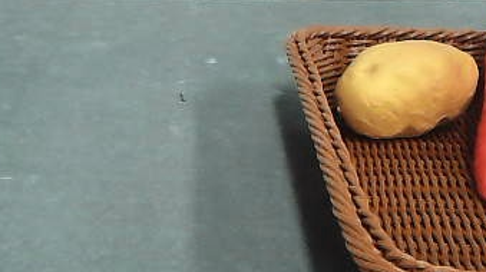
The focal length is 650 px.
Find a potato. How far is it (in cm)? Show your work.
Location: (407, 86)
Opposite edges: (336, 93), (476, 84)
Span in the image = sqrt((476 - 336)^2 + (93 - 84)^2) = 140 px
Physical span: about 8.9 cm
Depth = focal length * physical span / span in the image = 650 * 8.9 / 140 = 41.3 cm
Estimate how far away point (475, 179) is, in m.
0.372
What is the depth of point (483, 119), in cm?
39.6
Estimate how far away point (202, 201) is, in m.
0.375
